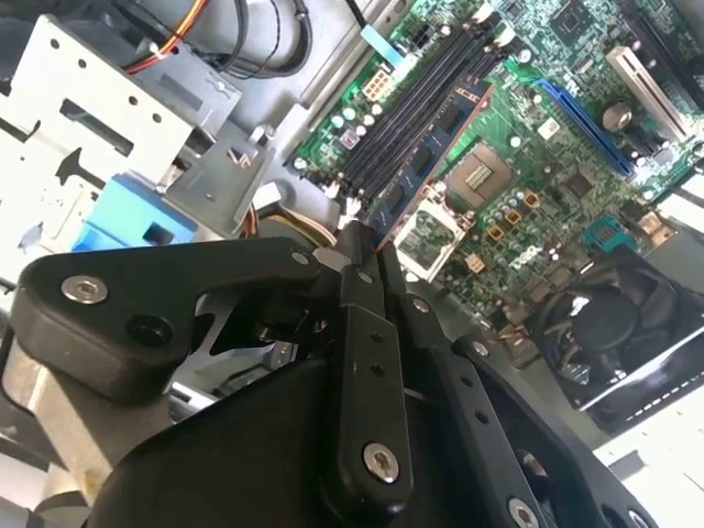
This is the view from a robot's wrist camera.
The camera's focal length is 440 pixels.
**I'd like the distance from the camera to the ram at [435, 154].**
14.3 cm

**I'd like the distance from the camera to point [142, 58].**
24.7 cm

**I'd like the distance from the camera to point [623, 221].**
34.1 cm

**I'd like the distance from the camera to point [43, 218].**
18.9 cm

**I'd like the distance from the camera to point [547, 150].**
32.5 cm

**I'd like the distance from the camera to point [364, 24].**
27.2 cm

